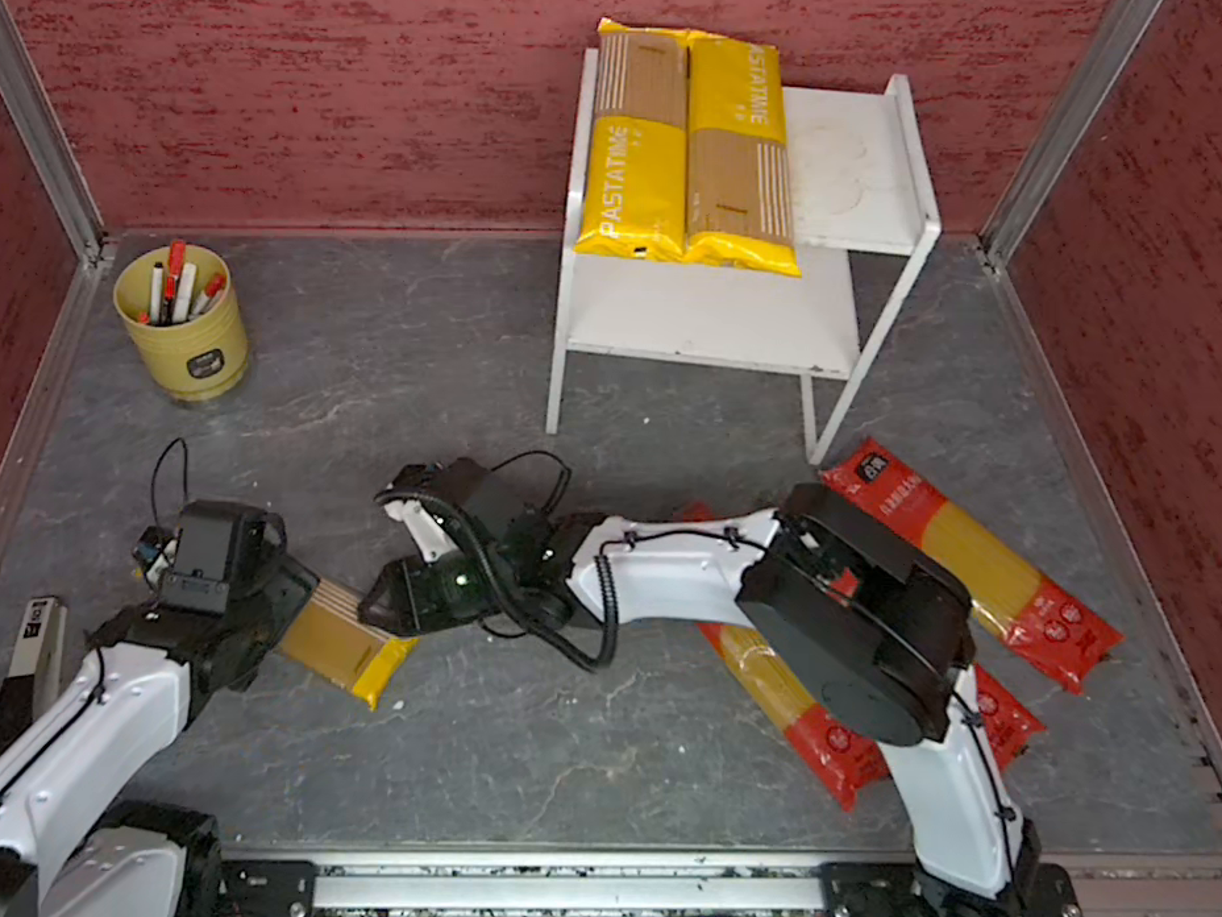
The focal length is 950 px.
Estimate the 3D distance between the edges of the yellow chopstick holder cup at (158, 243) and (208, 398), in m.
0.171
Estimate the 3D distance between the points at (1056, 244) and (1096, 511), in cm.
32.8
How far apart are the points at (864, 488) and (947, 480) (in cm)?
11.1
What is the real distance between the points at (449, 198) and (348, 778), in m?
0.686
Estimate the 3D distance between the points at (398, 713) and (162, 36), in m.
0.741
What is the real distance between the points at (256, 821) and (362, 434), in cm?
39.0
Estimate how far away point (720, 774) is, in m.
0.827
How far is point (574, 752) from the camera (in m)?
0.839
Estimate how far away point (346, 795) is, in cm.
81.6
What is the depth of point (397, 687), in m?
0.870
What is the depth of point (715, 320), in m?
0.934
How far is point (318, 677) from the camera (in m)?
0.869
